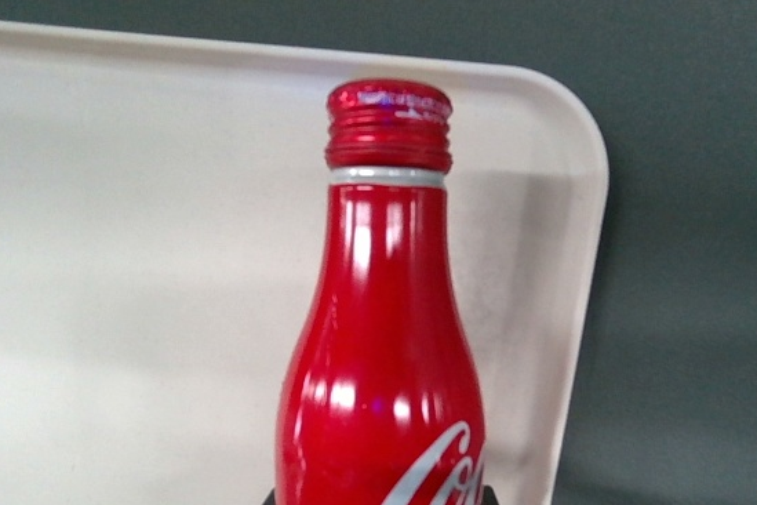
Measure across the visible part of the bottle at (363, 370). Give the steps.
Physical size ≈ 4.1 cm
Edge pixels: (288, 370), (475, 370)
Apparent size = 475 − 288 = 187 px
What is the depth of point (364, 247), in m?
0.106
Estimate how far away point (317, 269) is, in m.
0.200
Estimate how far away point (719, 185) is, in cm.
17.8
